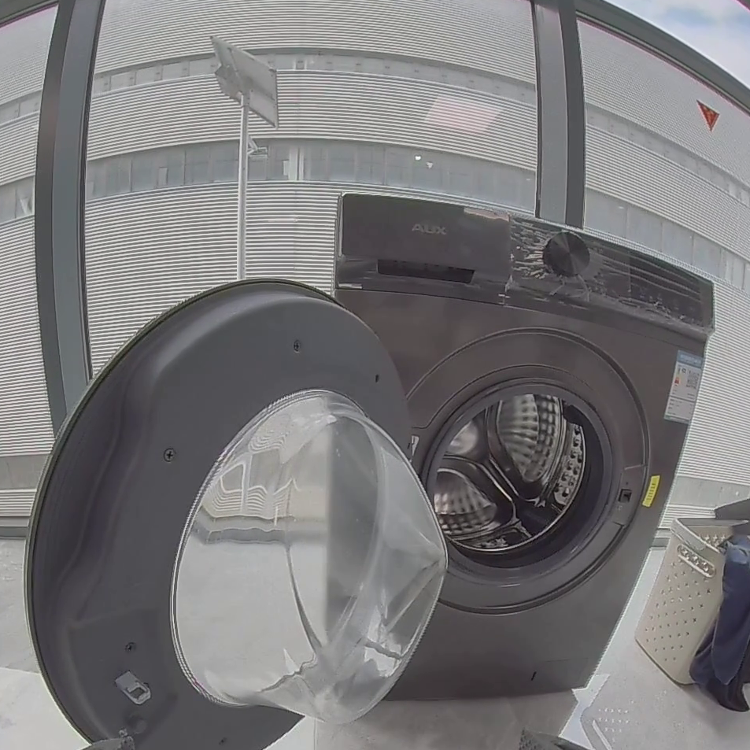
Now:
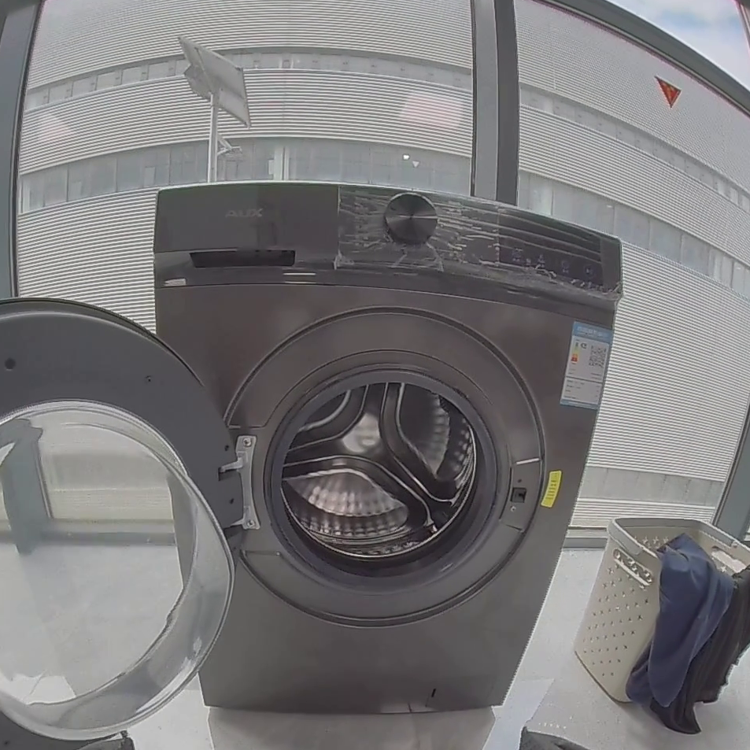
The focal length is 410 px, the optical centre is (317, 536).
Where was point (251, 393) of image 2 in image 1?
[418, 396]
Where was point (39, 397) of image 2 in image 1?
[307, 383]
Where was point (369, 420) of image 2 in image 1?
[473, 424]
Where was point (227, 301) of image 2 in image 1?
[408, 309]
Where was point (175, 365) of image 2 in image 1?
[390, 365]
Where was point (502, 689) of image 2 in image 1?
[587, 673]
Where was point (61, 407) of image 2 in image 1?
[319, 395]
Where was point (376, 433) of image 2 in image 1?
[475, 436]
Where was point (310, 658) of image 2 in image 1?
[432, 645]
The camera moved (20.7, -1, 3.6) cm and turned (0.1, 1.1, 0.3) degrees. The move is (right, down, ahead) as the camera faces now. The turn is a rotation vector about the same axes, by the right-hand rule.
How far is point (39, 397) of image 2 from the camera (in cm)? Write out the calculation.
In image 1: (307, 383)
Lens distortion: too large to triangulate
Estimated depth ≈ 27.6 cm
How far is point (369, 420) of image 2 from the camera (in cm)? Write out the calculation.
In image 1: (473, 424)
Lens distortion: too large to triangulate
Estimated depth ≈ 77.4 cm
